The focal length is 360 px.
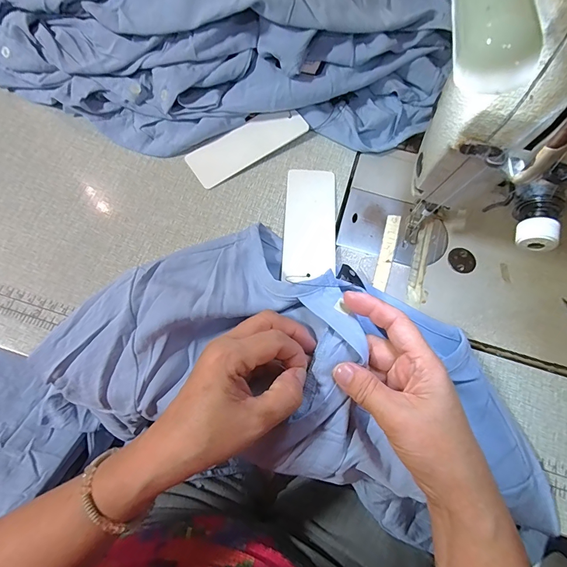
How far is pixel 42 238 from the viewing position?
315 mm

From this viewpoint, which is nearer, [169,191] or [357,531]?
[169,191]

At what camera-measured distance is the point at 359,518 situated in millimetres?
393

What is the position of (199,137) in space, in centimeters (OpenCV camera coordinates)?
(-8.2, -14.2, 34.8)

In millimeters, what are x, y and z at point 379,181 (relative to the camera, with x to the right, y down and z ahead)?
(93, -99, 347)

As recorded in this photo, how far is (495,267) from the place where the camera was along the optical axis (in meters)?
0.319

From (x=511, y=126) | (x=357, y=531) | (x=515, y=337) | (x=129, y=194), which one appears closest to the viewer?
(x=511, y=126)

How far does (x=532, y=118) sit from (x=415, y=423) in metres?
0.168

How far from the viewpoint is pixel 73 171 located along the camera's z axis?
0.340m

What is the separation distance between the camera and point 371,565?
366 mm

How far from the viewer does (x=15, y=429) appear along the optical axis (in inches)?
15.50

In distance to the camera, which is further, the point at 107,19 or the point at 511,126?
the point at 107,19

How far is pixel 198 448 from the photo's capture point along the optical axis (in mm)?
212

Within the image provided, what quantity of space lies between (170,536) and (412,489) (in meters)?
0.245

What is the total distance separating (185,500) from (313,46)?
1.603 ft

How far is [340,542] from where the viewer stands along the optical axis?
1.243ft

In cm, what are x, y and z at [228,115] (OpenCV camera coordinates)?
(-5.3, -16.5, 35.0)

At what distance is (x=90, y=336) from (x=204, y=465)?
13.3cm

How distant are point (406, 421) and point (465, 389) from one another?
8.5cm

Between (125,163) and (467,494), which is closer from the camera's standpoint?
(467,494)

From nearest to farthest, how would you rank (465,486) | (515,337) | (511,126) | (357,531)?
(511,126), (465,486), (515,337), (357,531)

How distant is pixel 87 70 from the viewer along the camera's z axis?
35.0cm

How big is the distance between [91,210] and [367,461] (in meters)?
0.311
